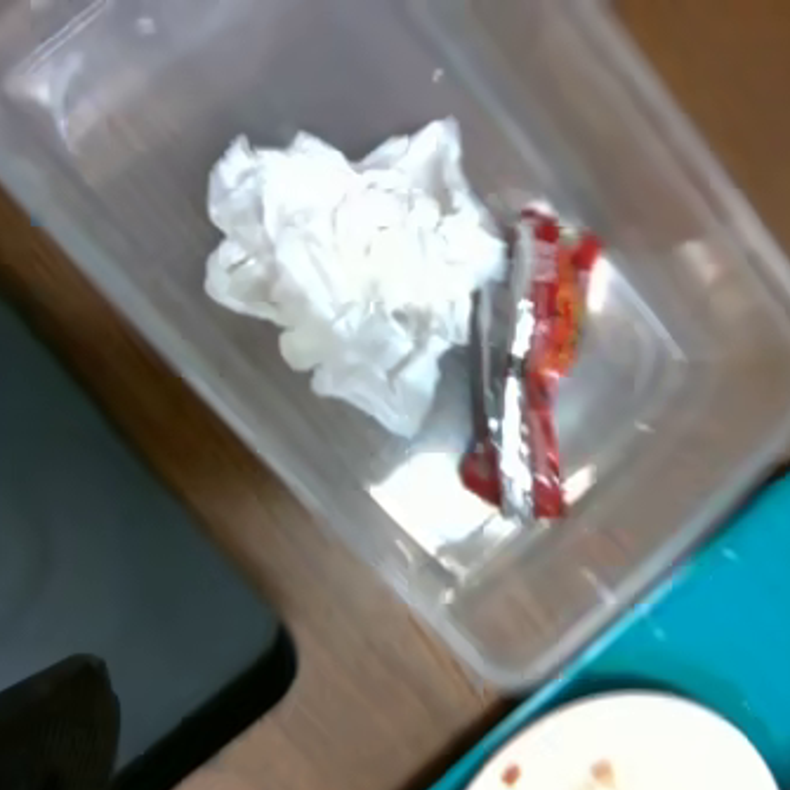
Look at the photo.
Q1. After a top-bottom mirror of this image, would the red-and-white wrapper sit in the right or left half?
A1. Right.

Q2. With pixel x increasing to the right, is the image centre's x minus the white plate at column 614, row 779's x-coordinate positive or negative?
A2. Negative.

